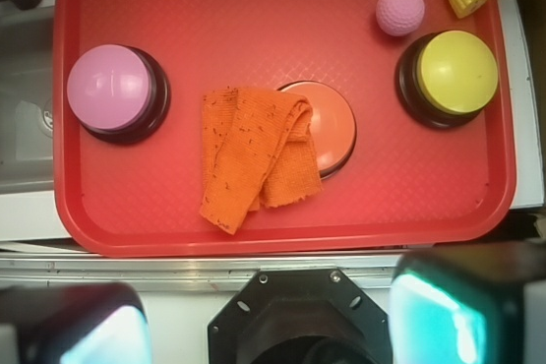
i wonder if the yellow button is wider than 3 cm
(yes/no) yes
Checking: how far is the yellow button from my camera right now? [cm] 26.8
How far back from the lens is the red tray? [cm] 30.2
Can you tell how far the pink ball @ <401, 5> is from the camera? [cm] 27.3
